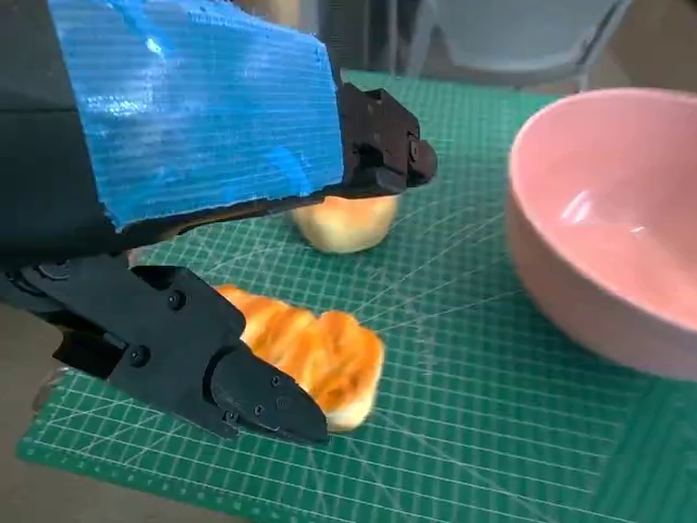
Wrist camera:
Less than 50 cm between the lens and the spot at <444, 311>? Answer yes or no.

yes

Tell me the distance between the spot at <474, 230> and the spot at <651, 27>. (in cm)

about 257.1 cm

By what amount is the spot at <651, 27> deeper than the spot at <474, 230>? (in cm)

about 179.4 cm

